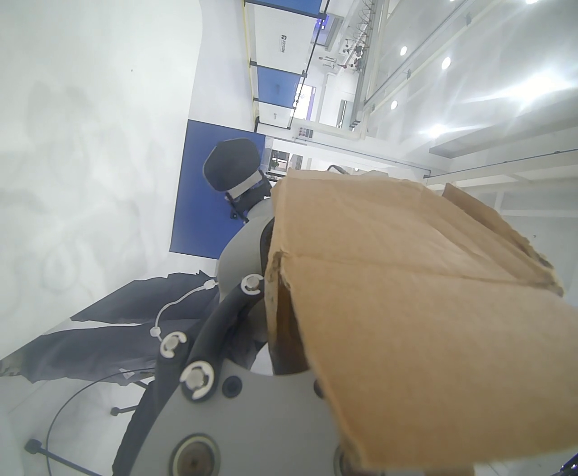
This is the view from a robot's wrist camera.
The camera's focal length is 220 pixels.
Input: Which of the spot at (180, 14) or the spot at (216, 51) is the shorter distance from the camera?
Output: the spot at (180, 14)
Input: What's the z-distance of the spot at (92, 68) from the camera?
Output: ~22.5 cm
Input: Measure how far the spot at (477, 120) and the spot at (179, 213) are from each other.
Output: ~591.0 cm
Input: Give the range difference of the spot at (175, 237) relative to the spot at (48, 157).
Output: ~43.2 cm
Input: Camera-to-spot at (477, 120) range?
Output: ~404.8 cm
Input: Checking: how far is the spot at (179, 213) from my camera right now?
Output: ~62.5 cm
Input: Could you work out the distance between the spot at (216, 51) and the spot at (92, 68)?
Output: ~306.5 cm
